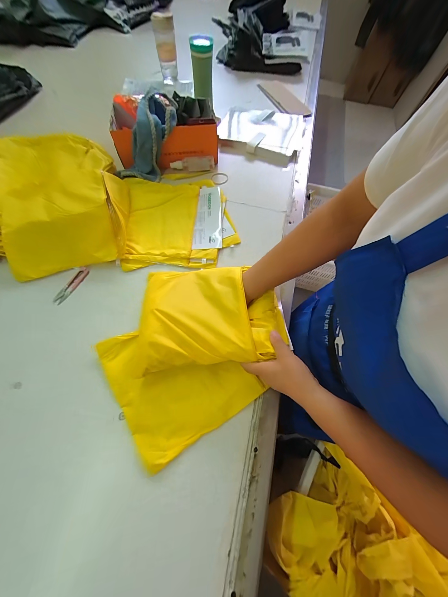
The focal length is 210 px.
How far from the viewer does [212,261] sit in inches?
20.84

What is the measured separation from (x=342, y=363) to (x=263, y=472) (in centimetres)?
25.8

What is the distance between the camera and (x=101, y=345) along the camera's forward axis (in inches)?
16.83

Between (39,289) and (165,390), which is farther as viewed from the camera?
(39,289)

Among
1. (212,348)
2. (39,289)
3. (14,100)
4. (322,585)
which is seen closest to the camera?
(212,348)

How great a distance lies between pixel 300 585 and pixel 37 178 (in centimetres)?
133.8

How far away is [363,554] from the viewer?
0.57 meters

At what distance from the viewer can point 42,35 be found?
960 millimetres

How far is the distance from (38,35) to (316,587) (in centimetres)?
235.4

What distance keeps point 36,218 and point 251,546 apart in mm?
782

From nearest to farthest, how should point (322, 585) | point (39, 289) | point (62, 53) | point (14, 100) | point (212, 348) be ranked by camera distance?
point (212, 348)
point (39, 289)
point (322, 585)
point (14, 100)
point (62, 53)

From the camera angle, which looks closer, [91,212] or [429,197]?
[429,197]

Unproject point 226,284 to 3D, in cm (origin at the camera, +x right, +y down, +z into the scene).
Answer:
(0.6, -3.0, 43.6)

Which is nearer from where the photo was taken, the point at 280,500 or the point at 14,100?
the point at 280,500

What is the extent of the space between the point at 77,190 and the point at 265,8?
1995 mm

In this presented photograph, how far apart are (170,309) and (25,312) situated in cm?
35.3

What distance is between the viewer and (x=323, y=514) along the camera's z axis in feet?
2.15

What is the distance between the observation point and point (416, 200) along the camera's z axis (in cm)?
16.7

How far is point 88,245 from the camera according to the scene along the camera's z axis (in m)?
0.49

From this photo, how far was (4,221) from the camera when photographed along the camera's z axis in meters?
0.50

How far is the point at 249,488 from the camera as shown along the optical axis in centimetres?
35.4

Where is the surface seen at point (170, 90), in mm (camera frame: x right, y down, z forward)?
(-239, -931, 929)

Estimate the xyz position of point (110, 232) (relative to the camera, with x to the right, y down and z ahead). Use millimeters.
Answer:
(-275, -160, 504)
